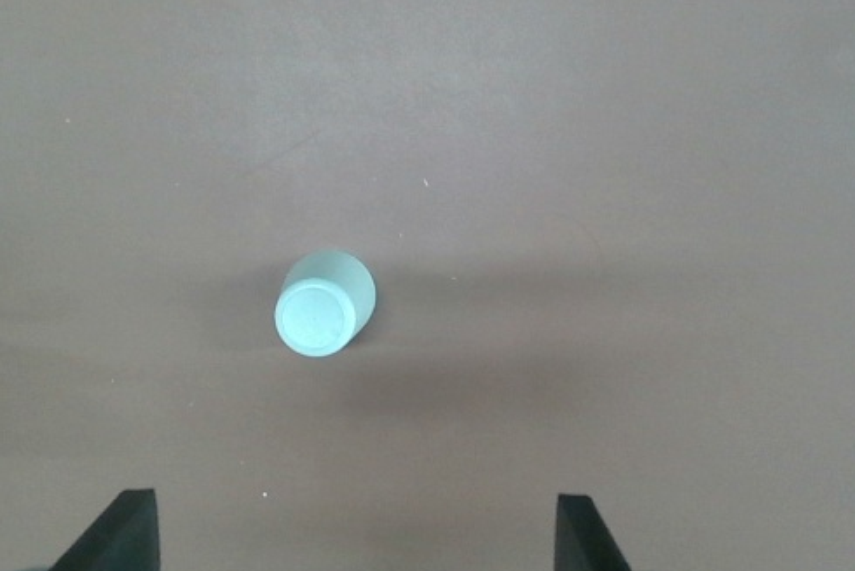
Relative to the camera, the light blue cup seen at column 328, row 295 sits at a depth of 0.460 meters.
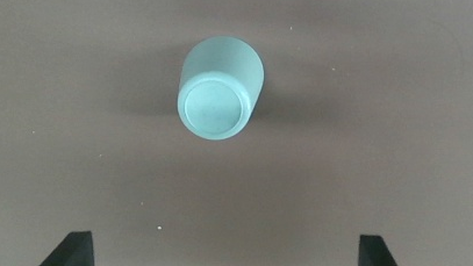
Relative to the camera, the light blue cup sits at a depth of 0.342 meters.
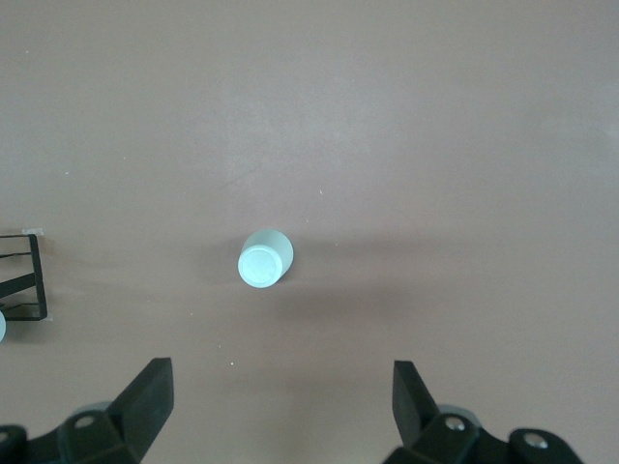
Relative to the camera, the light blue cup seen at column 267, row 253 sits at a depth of 0.462 meters.
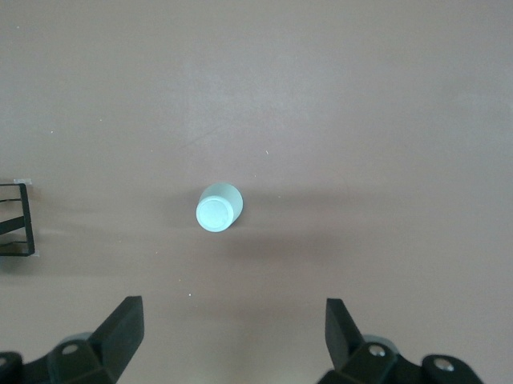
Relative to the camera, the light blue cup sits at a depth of 0.455 meters.
